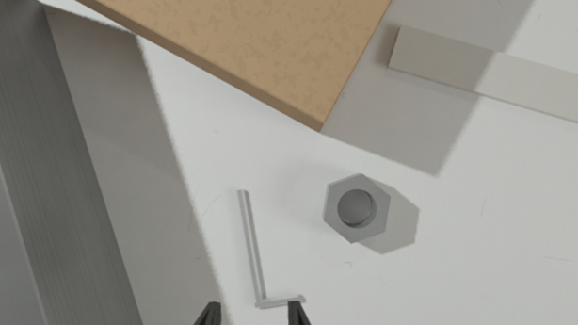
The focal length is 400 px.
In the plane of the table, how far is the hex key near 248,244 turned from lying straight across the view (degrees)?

80

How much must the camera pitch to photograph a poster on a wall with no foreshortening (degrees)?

88

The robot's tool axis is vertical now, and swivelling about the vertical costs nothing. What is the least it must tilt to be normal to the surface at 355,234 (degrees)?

0

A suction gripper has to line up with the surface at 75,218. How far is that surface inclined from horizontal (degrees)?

90

